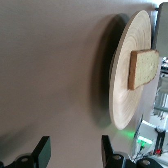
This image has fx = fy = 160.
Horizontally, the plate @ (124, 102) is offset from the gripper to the right.
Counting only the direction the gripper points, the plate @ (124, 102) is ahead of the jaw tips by 26.3 cm.
